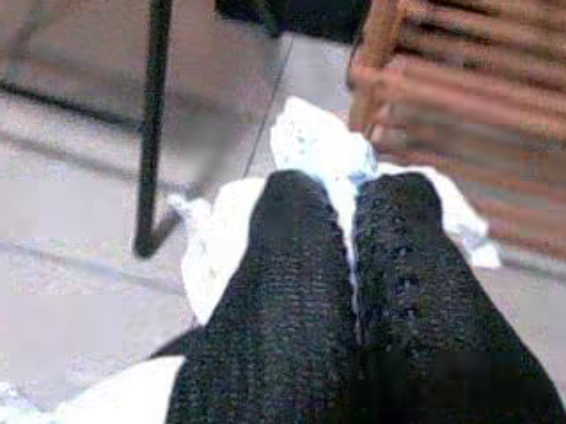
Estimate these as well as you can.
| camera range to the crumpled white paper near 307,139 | 4.2 in |
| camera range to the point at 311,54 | 40.5 in |
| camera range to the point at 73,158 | 35.9 in |
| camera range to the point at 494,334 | 2.6 in |
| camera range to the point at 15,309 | 31.4 in |
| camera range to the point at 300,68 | 39.8 in |
